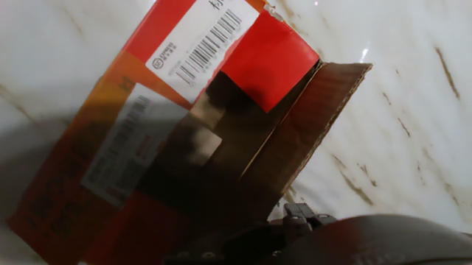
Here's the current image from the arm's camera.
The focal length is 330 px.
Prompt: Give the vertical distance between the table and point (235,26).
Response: 15.5 cm

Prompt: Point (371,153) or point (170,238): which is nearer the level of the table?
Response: point (371,153)

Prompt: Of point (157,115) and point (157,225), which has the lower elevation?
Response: point (157,225)

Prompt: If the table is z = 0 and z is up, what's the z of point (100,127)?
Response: 14.8 cm

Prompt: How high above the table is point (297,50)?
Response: 13.9 cm

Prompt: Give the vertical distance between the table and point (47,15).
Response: 0.0 cm

